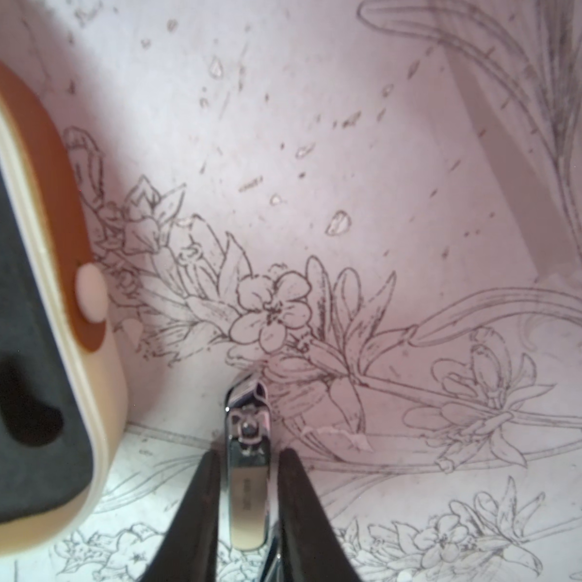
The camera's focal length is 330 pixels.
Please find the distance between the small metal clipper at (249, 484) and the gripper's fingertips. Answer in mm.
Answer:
About 7 millimetres
